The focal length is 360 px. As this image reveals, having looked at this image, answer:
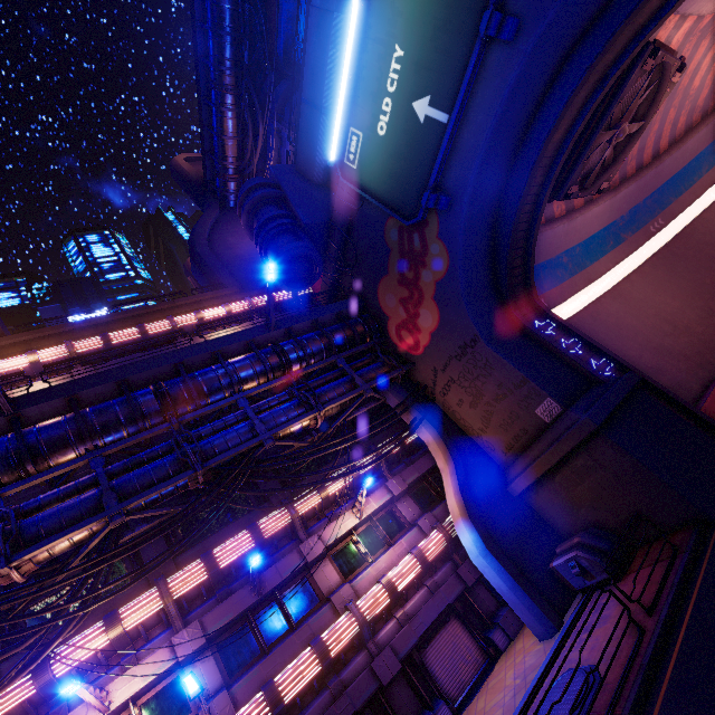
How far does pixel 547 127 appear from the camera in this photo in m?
12.8

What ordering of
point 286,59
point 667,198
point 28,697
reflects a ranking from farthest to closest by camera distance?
1. point 286,59
2. point 667,198
3. point 28,697

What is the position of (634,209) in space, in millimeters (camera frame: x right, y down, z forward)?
(17572, -9407, 22719)

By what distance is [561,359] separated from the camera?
14984 millimetres

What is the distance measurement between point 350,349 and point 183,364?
7738 millimetres

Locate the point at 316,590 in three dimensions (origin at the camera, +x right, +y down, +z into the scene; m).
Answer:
(-1.64, 9.36, 14.37)

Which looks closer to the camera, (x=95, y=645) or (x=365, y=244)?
(x=95, y=645)

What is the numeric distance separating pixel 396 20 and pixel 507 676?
74.3 ft

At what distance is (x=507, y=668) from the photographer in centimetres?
1241

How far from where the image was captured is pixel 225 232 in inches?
1457

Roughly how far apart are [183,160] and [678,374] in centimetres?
5457

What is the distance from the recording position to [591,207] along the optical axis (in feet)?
65.9

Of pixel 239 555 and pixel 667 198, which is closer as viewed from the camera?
pixel 239 555

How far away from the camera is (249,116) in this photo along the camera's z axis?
3447cm

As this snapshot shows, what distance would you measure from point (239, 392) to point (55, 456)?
237 inches

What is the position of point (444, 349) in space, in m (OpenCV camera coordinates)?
(3.98, -0.38, 16.42)

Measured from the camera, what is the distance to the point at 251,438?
539 inches

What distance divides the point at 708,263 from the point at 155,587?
3315cm

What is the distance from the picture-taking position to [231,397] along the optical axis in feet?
47.1

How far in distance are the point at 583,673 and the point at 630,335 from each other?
15455 mm

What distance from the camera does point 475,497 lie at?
1471cm

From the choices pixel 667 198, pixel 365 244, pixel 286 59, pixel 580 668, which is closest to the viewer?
pixel 580 668

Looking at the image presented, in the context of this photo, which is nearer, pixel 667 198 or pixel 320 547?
pixel 320 547
